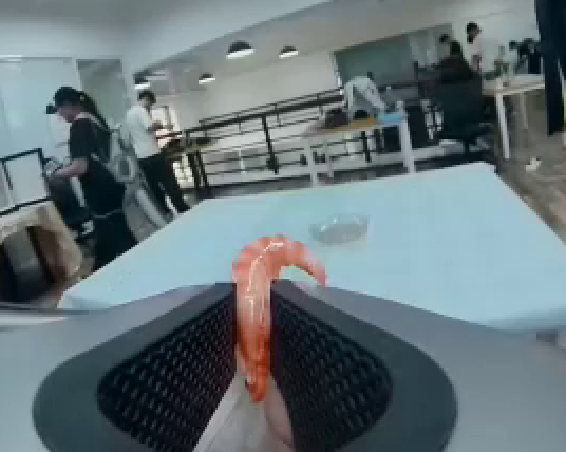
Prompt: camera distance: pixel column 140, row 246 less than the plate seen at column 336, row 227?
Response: Nope.

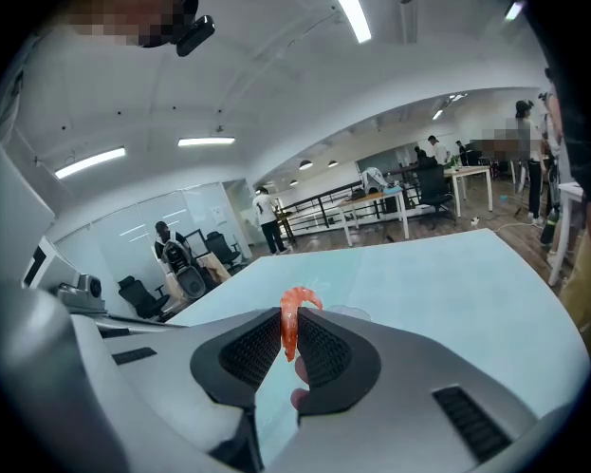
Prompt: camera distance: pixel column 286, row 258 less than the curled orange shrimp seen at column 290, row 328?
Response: Nope.

